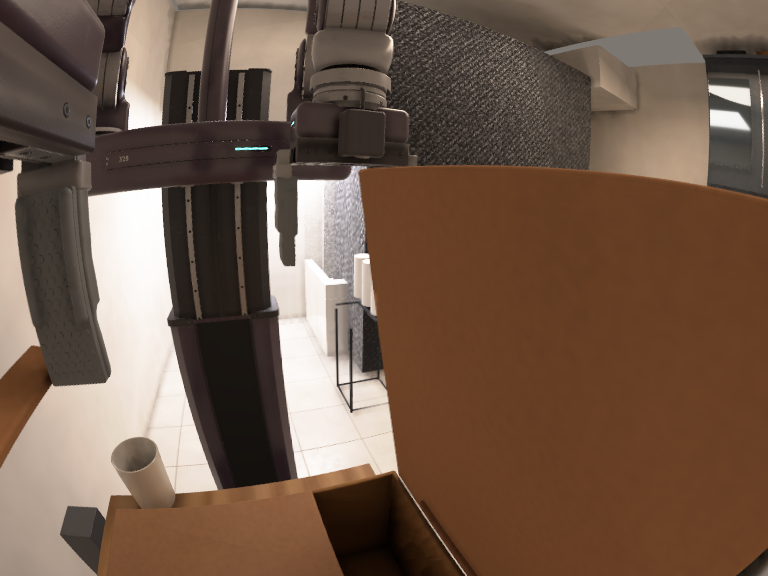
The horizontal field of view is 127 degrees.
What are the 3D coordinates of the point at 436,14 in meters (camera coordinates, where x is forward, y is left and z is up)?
(1.591, -0.312, 1.624)

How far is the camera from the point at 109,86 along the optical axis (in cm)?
31.3

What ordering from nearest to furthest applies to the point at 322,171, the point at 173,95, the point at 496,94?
the point at 322,171 → the point at 173,95 → the point at 496,94

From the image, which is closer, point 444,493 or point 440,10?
point 444,493

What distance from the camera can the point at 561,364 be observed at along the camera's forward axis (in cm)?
8.3

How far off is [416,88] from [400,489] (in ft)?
6.35

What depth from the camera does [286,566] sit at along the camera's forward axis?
18.0 centimetres

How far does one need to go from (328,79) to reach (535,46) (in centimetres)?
361.3

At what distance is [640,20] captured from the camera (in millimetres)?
1540

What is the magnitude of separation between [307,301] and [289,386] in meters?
1.01

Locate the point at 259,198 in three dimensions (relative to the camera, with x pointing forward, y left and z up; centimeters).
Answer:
(63.1, 24.3, 17.5)

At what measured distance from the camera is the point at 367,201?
19.2 centimetres

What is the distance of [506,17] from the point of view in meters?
2.15

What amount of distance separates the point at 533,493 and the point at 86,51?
0.690ft

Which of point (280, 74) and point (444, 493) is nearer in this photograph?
point (444, 493)

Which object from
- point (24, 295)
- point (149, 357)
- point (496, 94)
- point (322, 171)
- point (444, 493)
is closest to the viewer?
point (444, 493)

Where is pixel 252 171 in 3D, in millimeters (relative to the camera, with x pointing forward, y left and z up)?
(389, 162, 143)

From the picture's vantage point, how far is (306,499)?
0.802ft

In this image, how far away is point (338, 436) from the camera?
1571mm

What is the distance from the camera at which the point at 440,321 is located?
0.474 feet

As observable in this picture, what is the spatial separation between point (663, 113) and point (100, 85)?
3720 mm

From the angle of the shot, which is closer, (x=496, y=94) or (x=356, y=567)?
(x=356, y=567)

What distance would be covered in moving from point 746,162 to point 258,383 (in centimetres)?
307.3
